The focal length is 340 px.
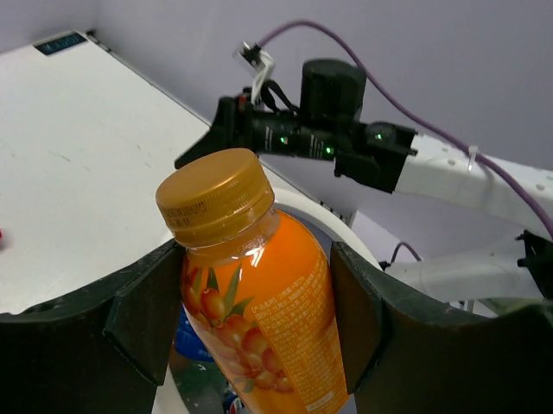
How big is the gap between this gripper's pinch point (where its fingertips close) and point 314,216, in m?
0.22

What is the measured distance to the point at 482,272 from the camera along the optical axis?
424 mm

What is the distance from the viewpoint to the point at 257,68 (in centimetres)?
40.5

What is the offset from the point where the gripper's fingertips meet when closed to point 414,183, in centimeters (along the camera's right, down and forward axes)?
(17.0, -4.8, 23.7)

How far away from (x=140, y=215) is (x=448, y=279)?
1.576 feet

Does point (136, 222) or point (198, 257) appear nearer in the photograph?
point (198, 257)

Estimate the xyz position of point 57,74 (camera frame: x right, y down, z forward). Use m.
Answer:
(-0.407, -0.260, 0.642)

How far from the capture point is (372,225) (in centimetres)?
83.9

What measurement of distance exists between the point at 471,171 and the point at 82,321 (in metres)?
0.39

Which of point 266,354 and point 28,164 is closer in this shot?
point 266,354

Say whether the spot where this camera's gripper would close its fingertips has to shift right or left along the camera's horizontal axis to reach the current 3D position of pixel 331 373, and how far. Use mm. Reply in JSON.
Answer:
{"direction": "right", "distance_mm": 29}

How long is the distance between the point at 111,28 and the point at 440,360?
92.6 cm

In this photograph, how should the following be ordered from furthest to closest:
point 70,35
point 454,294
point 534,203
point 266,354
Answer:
point 70,35 > point 454,294 > point 534,203 > point 266,354

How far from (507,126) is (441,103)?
0.12 metres

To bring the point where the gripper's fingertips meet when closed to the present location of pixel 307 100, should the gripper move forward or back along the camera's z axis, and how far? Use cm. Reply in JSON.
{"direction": "forward", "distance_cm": 23.5}

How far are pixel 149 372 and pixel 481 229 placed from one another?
83.5 centimetres

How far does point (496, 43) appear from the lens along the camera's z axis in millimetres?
523

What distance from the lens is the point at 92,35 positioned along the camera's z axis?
2.576ft

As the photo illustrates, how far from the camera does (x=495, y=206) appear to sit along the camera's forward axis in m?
0.37

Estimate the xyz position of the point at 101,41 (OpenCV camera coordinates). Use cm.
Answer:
(-40.1, -40.2, 79.9)

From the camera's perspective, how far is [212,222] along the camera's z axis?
112 millimetres

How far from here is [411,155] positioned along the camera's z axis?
37.0 cm

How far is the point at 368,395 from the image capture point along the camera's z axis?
89 millimetres

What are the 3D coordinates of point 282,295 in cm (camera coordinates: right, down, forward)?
(0.4, 2.9, 11.7)

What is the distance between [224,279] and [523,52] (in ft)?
2.06

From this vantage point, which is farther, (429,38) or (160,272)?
(429,38)

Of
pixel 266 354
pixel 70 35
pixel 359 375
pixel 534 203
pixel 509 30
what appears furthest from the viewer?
pixel 70 35
